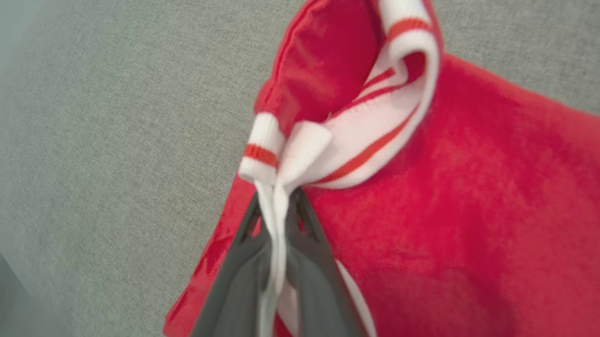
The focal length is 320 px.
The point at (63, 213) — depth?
0.213 m
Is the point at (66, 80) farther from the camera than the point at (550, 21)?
yes
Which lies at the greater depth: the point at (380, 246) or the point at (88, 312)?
the point at (88, 312)
